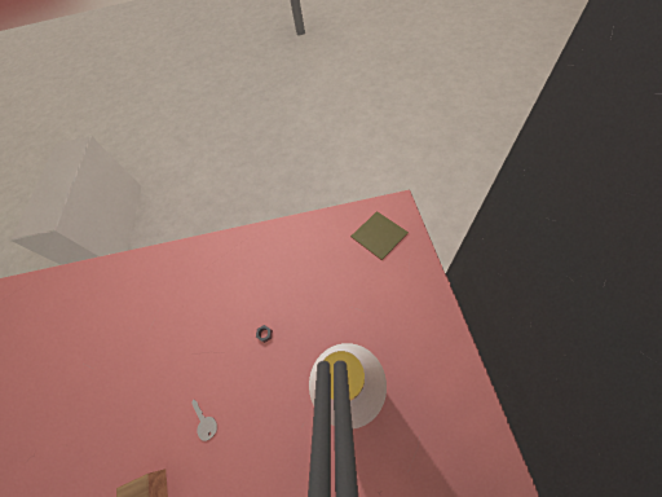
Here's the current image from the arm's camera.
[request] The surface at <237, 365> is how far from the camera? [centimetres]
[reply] 37.9
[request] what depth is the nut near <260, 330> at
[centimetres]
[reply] 39.1
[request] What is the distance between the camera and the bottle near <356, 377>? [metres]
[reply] 0.184
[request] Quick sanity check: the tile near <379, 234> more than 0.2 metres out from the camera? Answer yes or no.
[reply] Yes.
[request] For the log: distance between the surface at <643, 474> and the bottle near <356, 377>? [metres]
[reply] 0.446
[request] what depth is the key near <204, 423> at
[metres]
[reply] 0.347
